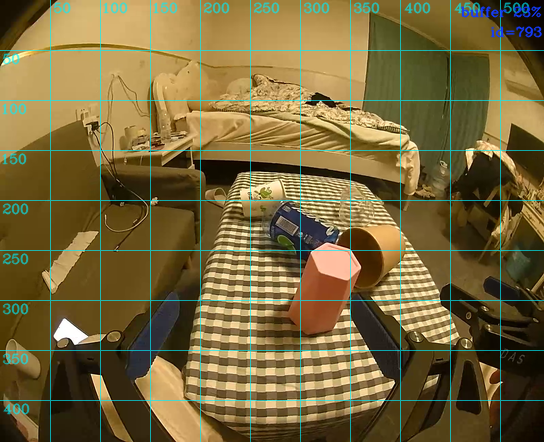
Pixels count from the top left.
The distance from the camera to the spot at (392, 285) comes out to 28.5 cm.
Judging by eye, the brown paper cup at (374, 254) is 32.2 cm from the camera.
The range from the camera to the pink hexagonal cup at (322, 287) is 18.6 cm.
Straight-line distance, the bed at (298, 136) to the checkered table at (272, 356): 142.3 cm.
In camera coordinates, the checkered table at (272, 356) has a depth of 20.0 cm.
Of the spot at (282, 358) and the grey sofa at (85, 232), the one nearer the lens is the spot at (282, 358).
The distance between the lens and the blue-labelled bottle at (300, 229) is 29.5 cm.
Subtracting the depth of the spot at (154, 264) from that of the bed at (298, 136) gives 77.6 cm.
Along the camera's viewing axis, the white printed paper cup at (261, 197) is 37.2 cm out.
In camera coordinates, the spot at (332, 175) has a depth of 163.4 cm.
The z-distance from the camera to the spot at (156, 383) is 14.6 cm.
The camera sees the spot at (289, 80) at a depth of 225.2 cm.
